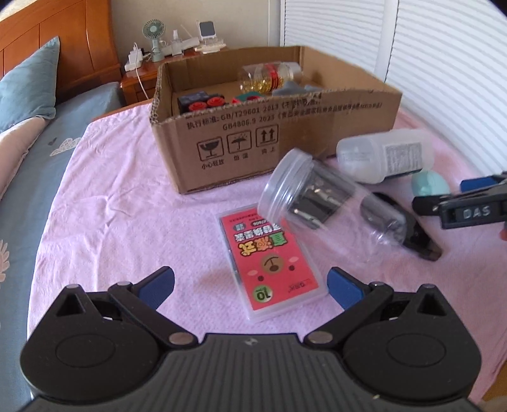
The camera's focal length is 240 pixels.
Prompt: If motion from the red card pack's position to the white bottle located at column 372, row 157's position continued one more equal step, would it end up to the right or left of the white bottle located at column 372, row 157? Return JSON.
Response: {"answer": "right"}

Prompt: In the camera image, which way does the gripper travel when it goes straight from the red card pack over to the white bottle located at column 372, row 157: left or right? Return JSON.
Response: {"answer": "right"}

